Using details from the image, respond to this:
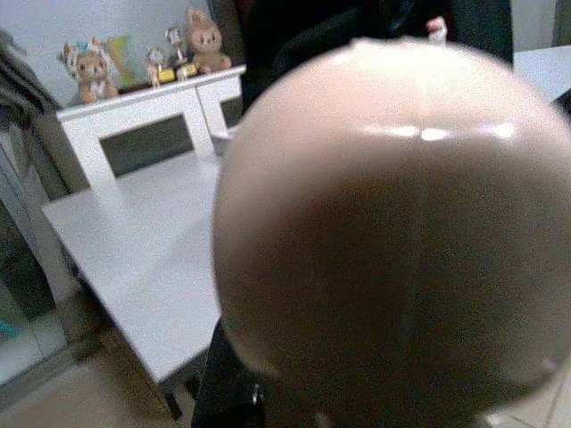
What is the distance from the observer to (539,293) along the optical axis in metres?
0.07

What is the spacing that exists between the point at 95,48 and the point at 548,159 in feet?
4.06

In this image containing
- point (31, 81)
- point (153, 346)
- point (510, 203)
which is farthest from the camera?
point (31, 81)

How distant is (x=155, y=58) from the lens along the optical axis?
1182mm

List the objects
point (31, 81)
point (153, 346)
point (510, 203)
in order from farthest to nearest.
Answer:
point (31, 81), point (153, 346), point (510, 203)

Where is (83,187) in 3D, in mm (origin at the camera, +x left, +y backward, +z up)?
(500, -887, 64)

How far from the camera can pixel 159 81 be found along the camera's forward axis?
117.5 centimetres

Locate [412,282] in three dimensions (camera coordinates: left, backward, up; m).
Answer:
(-0.021, -0.060, -0.011)

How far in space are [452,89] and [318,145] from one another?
0.089 feet

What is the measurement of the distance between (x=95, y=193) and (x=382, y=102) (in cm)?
82.5

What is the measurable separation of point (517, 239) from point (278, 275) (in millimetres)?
41

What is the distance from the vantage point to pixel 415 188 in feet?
0.19

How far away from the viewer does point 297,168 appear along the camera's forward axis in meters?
0.06

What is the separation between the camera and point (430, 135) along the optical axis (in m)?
0.06

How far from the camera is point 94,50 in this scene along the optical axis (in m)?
1.04

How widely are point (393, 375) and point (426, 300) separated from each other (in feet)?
0.06

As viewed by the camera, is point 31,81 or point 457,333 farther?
point 31,81

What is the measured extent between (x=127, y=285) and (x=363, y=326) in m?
0.39

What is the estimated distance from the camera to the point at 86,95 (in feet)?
3.40

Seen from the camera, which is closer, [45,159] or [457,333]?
[457,333]

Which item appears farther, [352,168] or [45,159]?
[45,159]

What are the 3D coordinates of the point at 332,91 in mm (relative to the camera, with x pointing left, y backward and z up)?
(-8, -68, 23)

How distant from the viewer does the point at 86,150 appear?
828 millimetres
